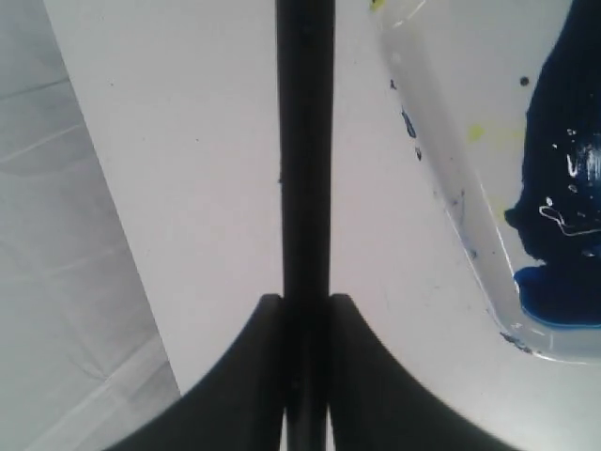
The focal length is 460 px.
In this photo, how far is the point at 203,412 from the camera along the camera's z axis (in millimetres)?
68

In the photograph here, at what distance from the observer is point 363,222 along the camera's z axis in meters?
0.277

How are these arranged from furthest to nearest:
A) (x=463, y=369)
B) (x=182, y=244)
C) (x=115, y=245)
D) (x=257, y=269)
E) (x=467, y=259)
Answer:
(x=115, y=245)
(x=182, y=244)
(x=257, y=269)
(x=463, y=369)
(x=467, y=259)

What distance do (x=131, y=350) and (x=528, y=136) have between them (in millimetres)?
618

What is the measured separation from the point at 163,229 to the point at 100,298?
21.2cm

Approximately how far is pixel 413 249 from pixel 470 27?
0.122m

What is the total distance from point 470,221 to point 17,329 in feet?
1.655

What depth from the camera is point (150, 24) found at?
0.316m

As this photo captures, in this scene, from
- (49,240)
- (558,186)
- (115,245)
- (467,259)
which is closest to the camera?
(558,186)

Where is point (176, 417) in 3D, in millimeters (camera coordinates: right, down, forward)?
(-18, 31, 67)

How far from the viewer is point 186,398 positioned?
0.073 m

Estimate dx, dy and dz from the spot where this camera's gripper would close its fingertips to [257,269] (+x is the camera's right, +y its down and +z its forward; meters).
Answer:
(-0.036, 0.021, 0.257)

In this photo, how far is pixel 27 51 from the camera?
43.5 centimetres

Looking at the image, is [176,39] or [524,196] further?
[176,39]

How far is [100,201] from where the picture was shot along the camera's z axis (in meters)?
0.548

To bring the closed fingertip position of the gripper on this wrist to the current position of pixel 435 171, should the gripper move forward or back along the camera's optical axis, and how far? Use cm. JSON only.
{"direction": "forward", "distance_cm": 10.3}

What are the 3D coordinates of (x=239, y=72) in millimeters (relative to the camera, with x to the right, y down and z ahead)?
(-37, -81, 284)

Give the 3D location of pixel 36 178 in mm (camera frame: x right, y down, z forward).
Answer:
(-272, -28, 481)

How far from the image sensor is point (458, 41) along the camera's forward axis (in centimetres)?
19.4

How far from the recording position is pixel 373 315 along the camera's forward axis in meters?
0.313

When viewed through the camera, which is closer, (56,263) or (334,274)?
(334,274)

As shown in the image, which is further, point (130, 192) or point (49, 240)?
point (49, 240)

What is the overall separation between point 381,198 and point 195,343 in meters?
0.364

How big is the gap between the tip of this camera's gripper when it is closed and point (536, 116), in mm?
135

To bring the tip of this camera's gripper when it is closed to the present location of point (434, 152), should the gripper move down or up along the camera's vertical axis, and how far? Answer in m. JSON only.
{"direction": "up", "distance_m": 0.057}

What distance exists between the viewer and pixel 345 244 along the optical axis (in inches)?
11.70

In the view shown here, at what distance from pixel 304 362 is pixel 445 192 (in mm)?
143
